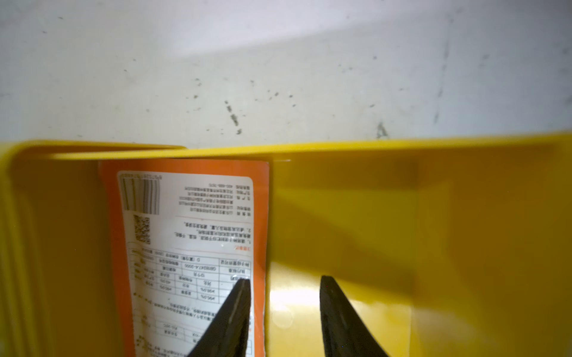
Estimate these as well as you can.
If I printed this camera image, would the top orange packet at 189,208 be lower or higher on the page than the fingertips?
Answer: Higher
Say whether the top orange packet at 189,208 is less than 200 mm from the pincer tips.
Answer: Yes
